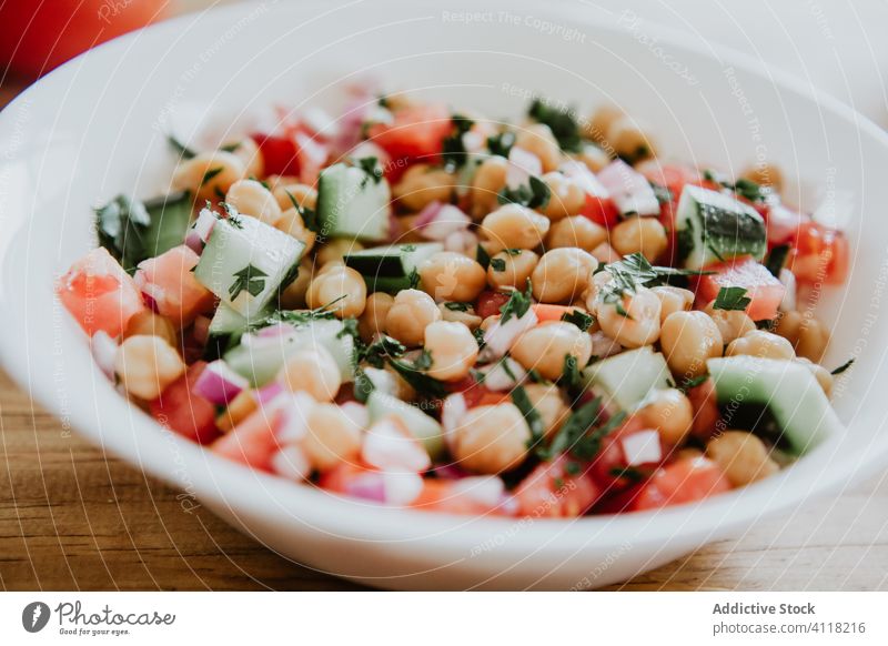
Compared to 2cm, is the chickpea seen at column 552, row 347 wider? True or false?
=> False.
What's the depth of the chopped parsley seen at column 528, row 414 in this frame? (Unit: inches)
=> 7.4in, roughly.
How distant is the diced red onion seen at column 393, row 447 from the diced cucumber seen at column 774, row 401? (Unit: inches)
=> They're about 2.3in apart.
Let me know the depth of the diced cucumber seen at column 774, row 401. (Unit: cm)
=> Around 18.9cm.
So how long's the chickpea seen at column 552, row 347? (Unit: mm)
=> Somewhere around 12mm.
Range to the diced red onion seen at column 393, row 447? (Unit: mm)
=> Close to 181mm.
